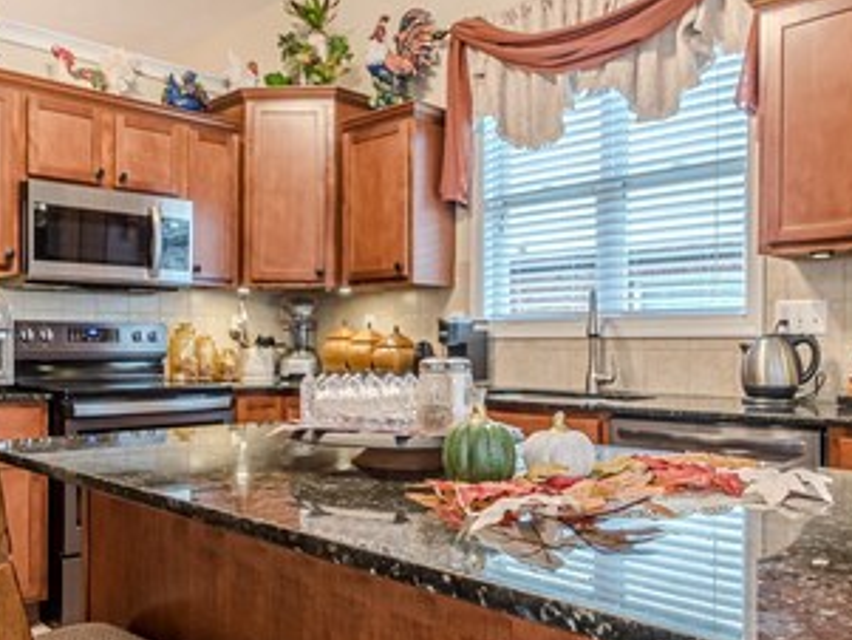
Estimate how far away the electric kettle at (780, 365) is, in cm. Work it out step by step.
Edges: (739, 365), (820, 365)
Real size ≈ 25.6 cm
Size in the image = 820 - 739 = 81 px
Focal length ≈ 870 px
Distance = focal length * real size / size in the image = 870 * 25.6 / 81 = 275.0 cm
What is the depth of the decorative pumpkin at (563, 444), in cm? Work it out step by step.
Edges: (519, 446), (596, 446)
Real size ≈ 11.1 cm
Size in the image = 596 - 519 = 77 px
Distance = focal length * real size / size in the image = 870 * 11.1 / 77 = 125.4 cm
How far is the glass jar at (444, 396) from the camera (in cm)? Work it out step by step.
Edges: (442, 357), (442, 435)
Real size ≈ 12.6 cm
Size in the image = 435 - 357 = 78 px
Distance = focal length * real size / size in the image = 870 * 12.6 / 78 = 140.5 cm
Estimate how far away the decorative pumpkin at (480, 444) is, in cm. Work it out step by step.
Edges: (442, 442), (519, 442)
Real size ≈ 10.4 cm
Size in the image = 519 - 442 = 77 px
Distance = focal length * real size / size in the image = 870 * 10.4 / 77 = 117.5 cm
